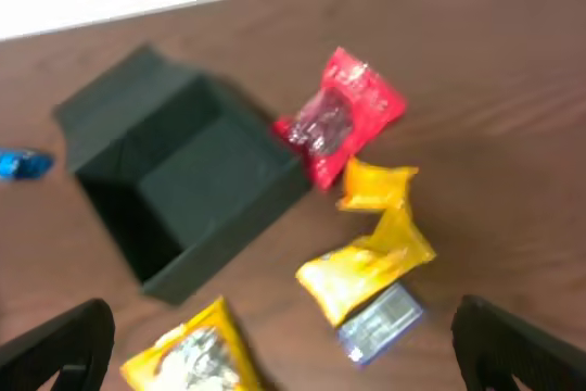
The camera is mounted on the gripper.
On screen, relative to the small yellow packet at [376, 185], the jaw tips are lower.
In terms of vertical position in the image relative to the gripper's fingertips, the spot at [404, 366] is further down.
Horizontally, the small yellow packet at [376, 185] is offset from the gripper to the right.
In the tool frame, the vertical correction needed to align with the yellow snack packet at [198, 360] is 20.8 cm down.
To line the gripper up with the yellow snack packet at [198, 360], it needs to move 7.8 cm to the left.
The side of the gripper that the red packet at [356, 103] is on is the right.
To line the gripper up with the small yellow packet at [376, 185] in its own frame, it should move 10.0 cm to the right and 7.6 cm down.
